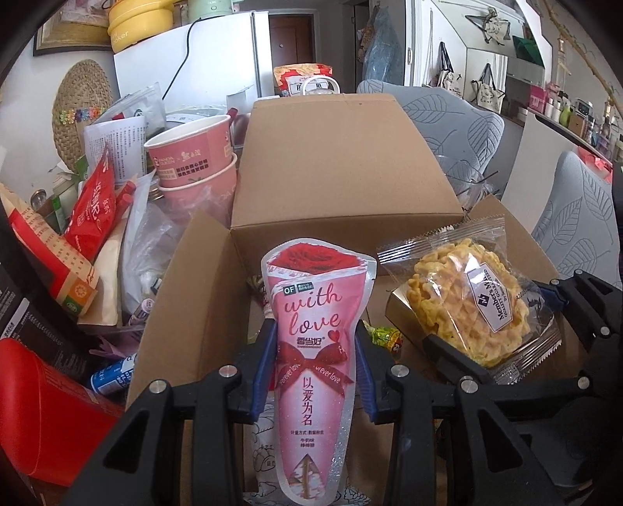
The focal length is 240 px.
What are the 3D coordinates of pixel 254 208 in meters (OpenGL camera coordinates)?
(-0.050, 0.050, -0.207)

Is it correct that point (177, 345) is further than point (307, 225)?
No

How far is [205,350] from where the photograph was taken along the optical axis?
0.125 metres

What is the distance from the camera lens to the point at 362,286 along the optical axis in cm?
12.6

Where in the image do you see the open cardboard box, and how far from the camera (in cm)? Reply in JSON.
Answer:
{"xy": [187, 296], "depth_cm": 12.8}

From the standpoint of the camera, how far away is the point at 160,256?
140 mm

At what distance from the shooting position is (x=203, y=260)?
0.153 metres

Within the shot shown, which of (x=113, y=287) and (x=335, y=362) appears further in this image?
(x=113, y=287)

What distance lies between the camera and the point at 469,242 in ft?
0.446

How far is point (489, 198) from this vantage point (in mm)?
173

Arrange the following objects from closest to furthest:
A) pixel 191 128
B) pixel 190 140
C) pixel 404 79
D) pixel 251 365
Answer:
pixel 251 365 < pixel 190 140 < pixel 191 128 < pixel 404 79

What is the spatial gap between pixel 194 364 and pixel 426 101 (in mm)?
649

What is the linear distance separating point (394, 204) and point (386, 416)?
0.187 m

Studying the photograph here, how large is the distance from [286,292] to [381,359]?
6.0 cm

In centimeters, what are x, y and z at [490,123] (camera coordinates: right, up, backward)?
(31.6, 24.6, -27.6)

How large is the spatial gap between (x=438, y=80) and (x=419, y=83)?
0.166 m

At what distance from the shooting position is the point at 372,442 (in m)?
0.143

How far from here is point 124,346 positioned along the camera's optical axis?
17.7 centimetres

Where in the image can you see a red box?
(39,409)
